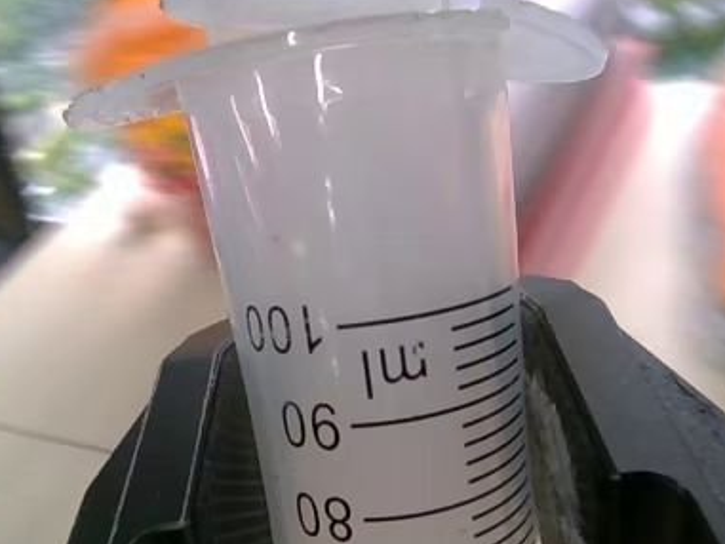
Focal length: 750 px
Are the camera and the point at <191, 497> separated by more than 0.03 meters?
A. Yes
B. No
A. Yes
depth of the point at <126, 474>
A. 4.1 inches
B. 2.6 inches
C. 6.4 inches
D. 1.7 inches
B. 2.6 inches
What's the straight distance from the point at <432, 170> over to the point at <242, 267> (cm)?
2.1 centimeters.
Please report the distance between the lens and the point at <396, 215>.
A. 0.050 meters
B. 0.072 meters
B. 0.072 meters
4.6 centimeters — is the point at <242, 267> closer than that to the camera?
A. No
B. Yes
A. No
